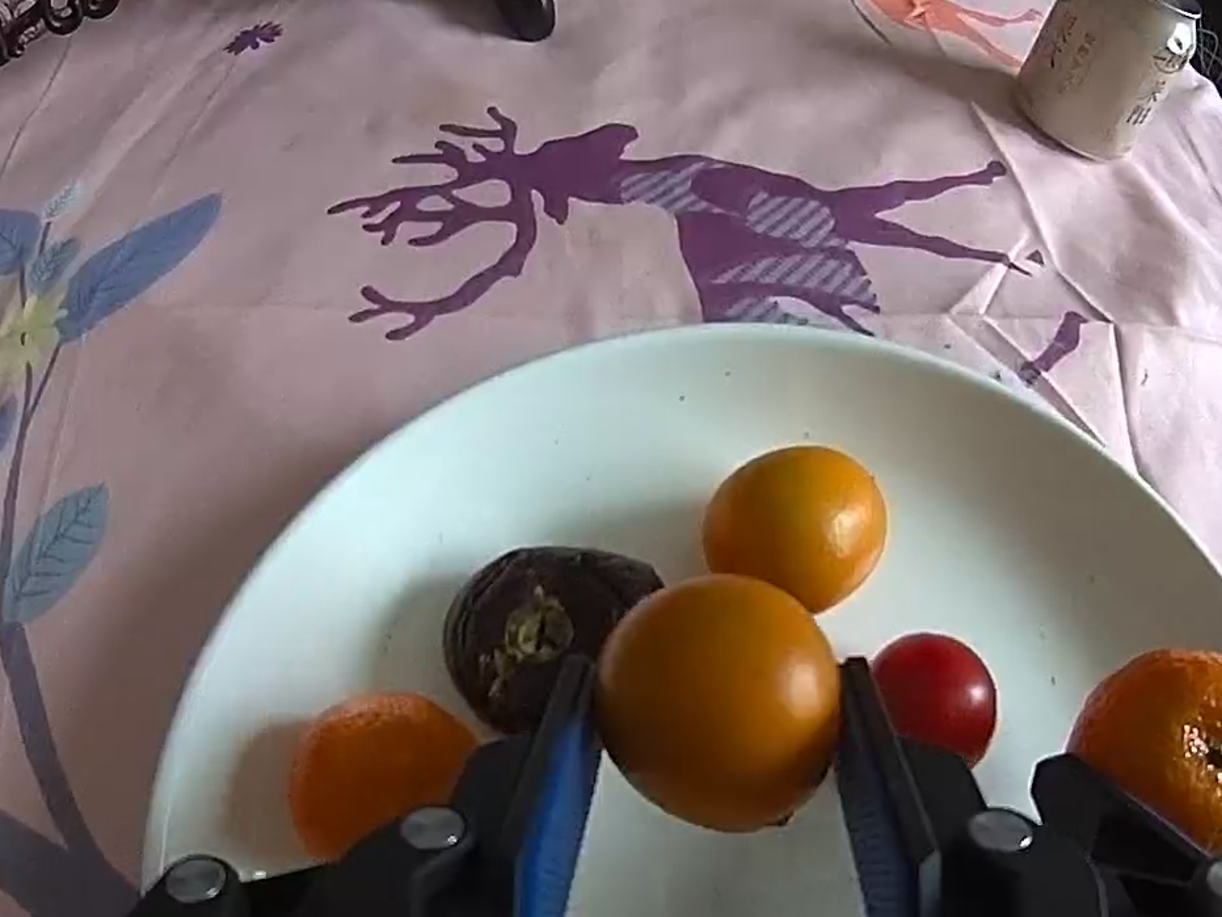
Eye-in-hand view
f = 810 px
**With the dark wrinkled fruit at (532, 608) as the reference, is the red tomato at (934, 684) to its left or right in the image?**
right

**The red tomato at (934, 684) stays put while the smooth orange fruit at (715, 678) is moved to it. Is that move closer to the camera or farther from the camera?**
farther

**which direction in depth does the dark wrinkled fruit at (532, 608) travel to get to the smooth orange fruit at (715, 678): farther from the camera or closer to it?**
closer

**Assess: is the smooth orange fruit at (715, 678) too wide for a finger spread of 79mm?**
No

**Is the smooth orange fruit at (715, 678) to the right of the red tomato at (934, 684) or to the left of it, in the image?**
left

